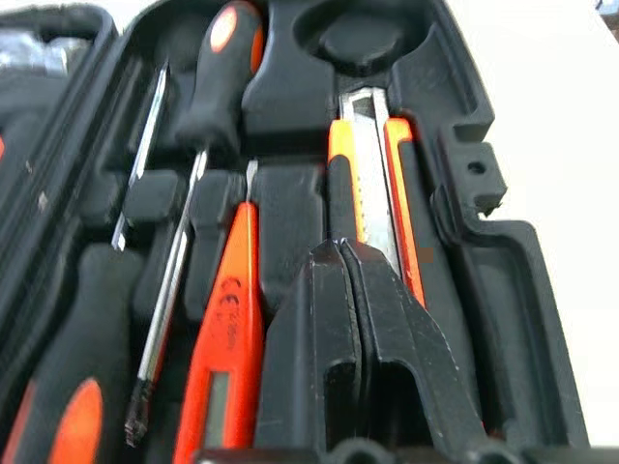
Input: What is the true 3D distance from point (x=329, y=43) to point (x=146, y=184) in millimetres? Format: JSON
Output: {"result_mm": 104}
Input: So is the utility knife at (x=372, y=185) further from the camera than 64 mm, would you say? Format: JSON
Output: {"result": true}
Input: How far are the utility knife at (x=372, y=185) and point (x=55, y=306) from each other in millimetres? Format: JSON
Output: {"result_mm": 108}
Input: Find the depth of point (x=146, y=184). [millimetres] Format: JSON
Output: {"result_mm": 134}
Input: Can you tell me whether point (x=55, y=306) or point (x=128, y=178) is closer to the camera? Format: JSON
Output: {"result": "point (x=55, y=306)"}
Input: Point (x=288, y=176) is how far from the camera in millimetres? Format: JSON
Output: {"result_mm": 128}
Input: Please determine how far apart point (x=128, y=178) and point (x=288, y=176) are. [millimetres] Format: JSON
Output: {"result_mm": 63}
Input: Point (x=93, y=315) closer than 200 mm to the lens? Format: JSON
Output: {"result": true}
